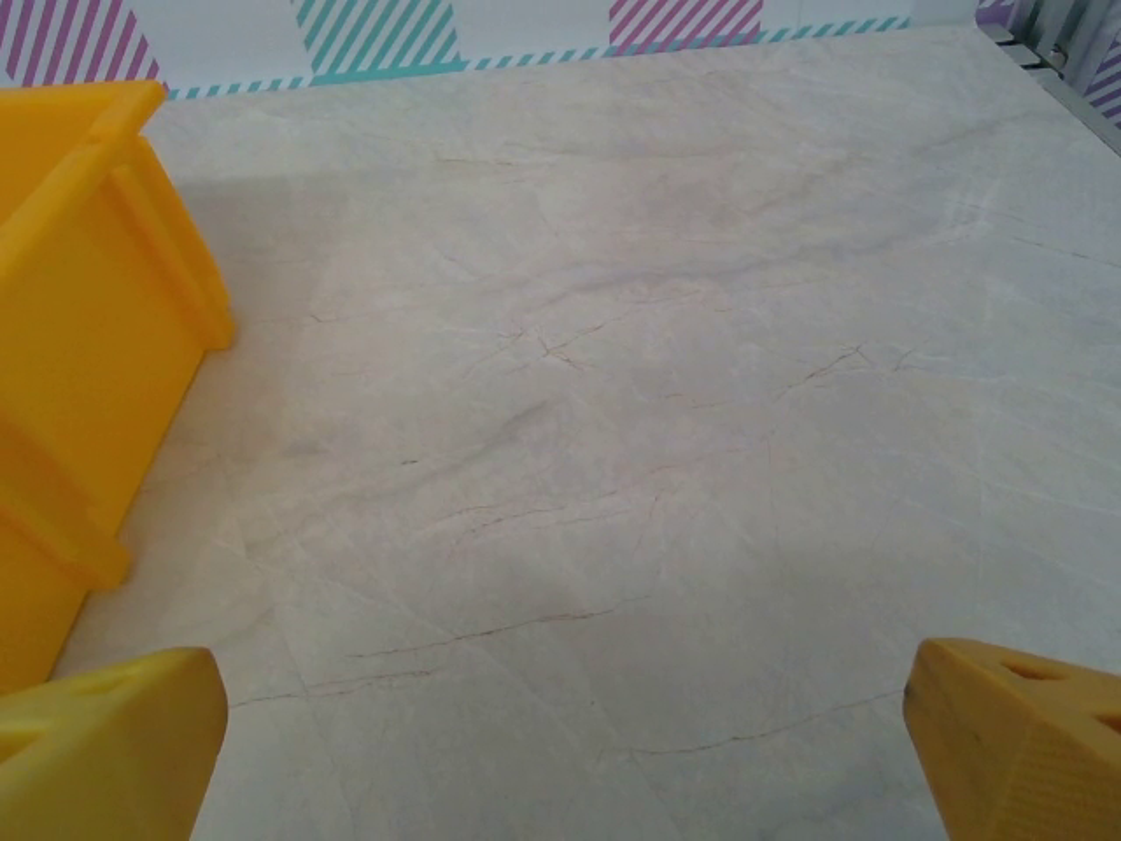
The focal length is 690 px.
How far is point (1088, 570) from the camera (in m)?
0.167
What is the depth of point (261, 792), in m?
0.148
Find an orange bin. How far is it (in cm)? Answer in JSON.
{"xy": [114, 305], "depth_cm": 18.4}
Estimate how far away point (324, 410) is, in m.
0.219
